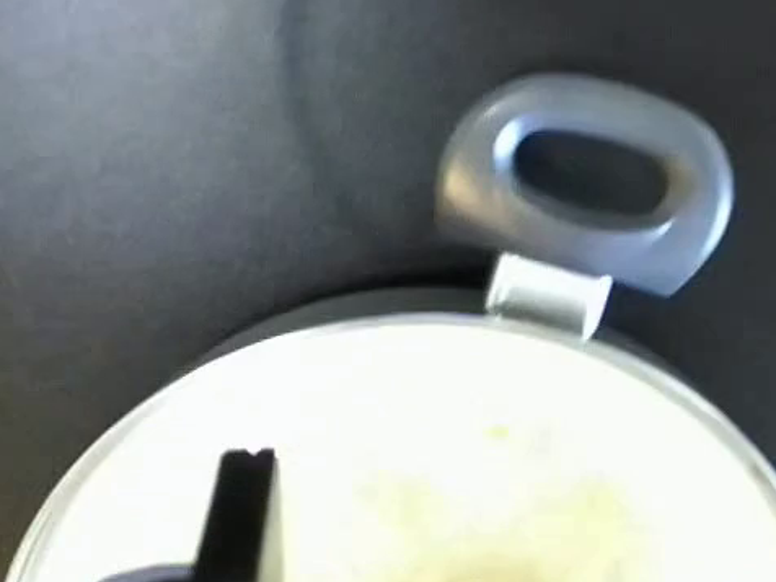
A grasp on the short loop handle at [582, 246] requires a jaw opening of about 0.053 metres.
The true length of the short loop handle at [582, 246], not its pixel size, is 0.080 metres.
